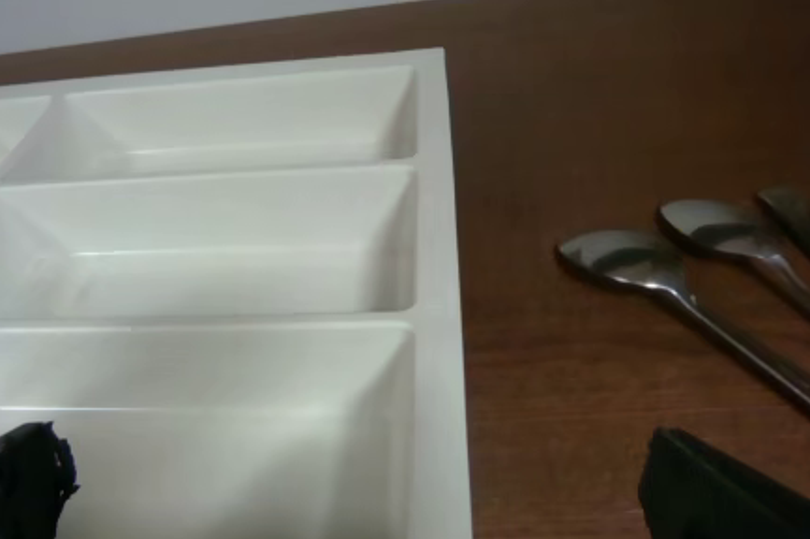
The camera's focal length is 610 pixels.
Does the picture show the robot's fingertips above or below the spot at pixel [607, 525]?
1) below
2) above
2)
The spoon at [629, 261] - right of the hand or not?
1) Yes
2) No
1)
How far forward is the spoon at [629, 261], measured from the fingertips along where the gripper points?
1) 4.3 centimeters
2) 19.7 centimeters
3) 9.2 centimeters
2)
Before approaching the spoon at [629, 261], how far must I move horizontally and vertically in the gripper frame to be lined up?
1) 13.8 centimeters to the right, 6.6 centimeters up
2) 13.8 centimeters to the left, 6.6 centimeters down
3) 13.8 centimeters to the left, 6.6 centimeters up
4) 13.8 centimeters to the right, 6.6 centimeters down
4)
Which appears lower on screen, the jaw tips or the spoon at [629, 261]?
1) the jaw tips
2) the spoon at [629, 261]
1)
